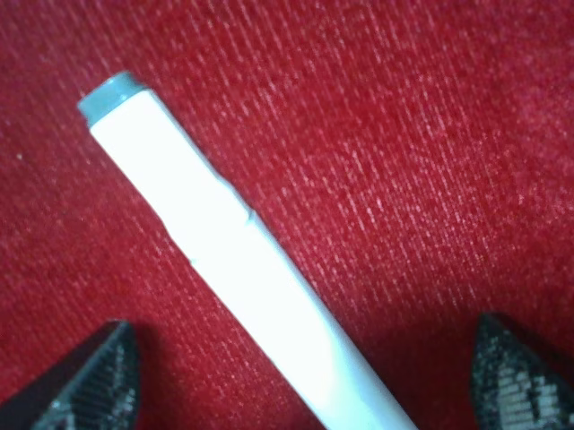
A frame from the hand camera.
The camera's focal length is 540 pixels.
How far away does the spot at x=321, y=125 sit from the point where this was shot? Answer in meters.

0.114 m

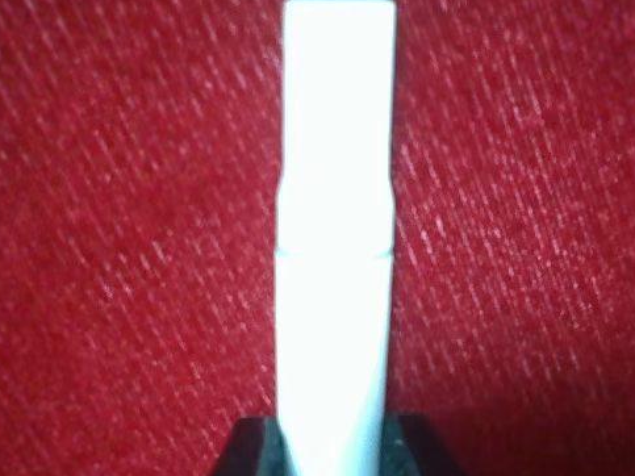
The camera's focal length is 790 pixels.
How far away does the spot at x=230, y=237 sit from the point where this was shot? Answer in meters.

0.118 m

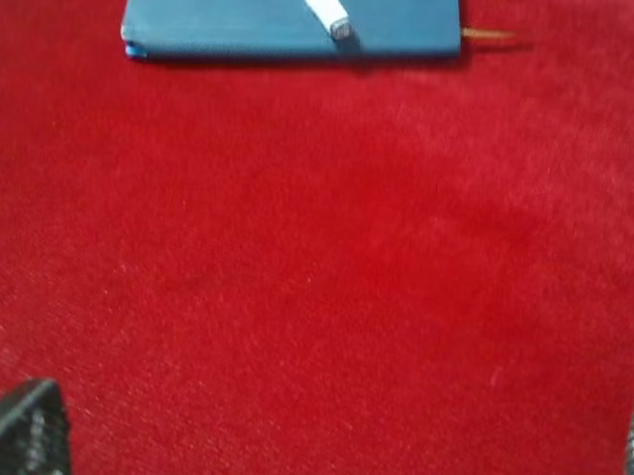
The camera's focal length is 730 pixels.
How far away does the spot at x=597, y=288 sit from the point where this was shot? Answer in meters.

0.384 m

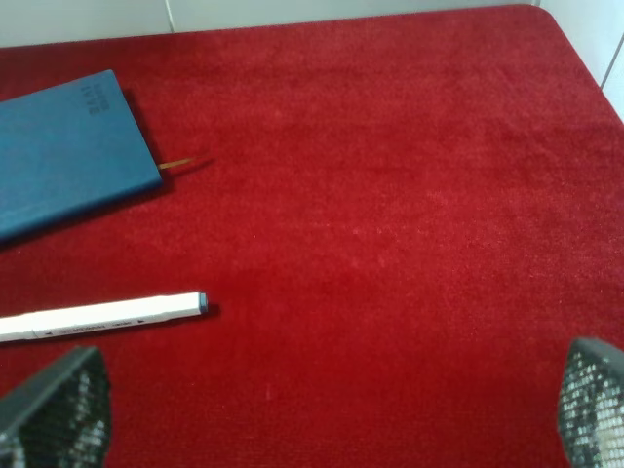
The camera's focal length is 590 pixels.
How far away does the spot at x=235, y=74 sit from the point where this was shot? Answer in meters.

0.605 m

